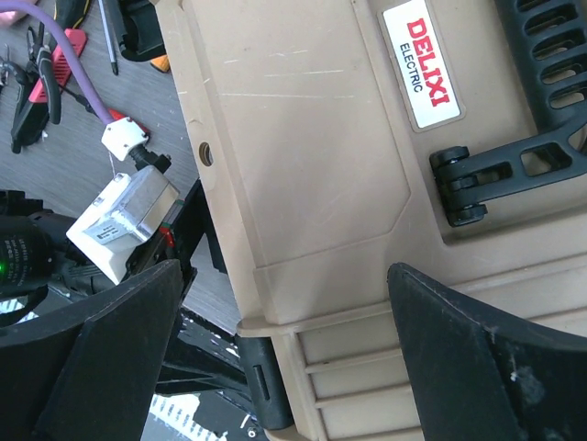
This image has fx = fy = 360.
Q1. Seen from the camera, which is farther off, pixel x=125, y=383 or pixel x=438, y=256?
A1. pixel x=438, y=256

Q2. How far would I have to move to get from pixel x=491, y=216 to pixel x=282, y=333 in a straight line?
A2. 0.107 m

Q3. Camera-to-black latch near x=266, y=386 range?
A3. 0.186 m

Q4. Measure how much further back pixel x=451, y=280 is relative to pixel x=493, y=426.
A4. 0.072 m

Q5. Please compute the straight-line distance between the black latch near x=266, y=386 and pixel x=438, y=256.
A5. 0.108 m

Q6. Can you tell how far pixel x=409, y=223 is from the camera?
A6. 0.150 m

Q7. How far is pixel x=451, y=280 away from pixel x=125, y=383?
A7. 0.123 m

